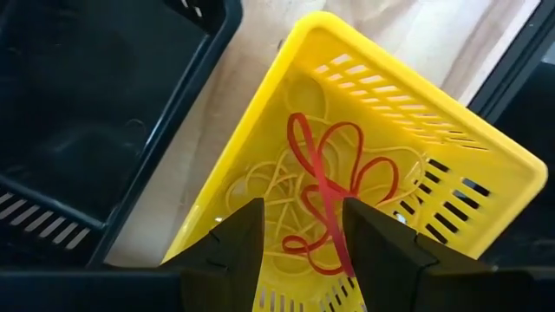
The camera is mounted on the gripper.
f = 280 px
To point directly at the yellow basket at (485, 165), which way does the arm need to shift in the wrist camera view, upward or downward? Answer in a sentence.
To point straight at the yellow basket at (485, 165), the robot's hand shifts in its camera picture up.
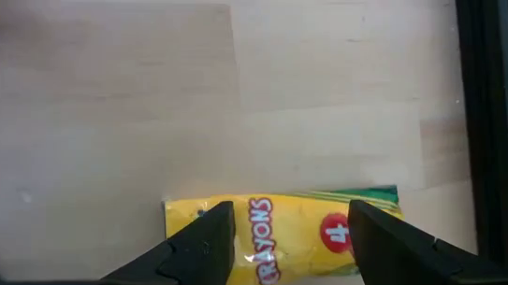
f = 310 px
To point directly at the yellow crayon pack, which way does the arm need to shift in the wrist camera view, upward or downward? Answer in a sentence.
To point straight at the yellow crayon pack, the robot's hand shifts in its camera picture down.
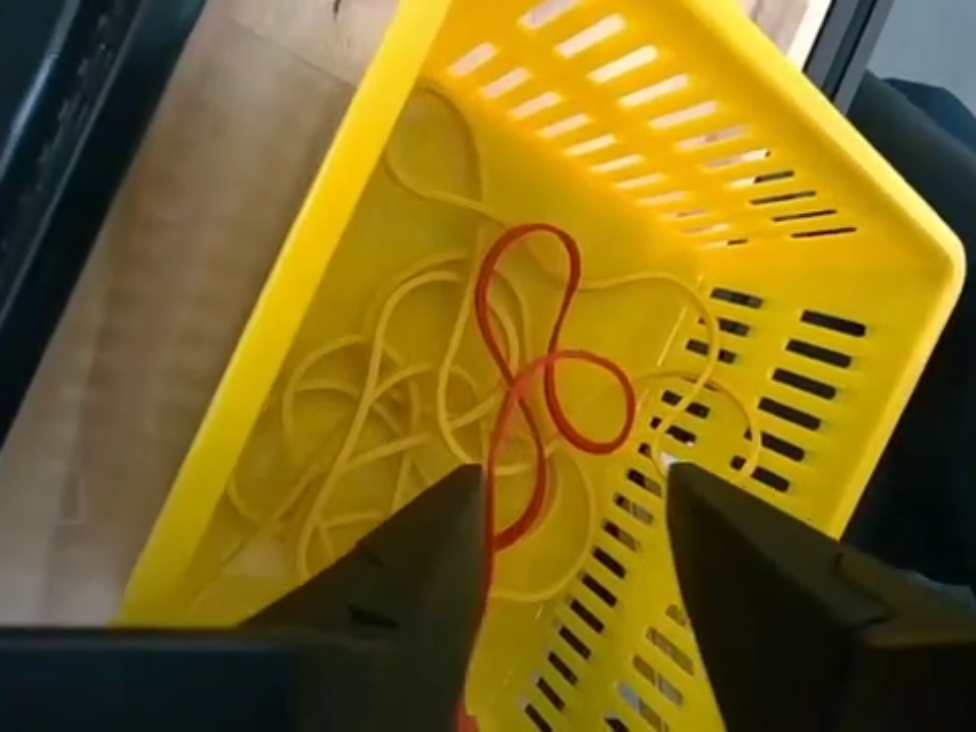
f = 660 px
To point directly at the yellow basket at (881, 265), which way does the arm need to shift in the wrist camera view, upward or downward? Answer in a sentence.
To point straight at the yellow basket at (881, 265), the robot's hand shifts in its camera picture up.
